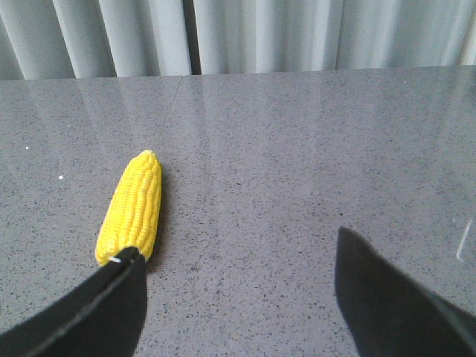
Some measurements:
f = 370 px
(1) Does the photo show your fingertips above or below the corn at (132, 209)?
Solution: below
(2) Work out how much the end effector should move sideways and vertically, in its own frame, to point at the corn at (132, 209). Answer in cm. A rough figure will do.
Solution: left by 10 centimeters / down by 9 centimeters
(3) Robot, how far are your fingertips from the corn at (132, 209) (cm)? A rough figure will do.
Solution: roughly 26 centimeters
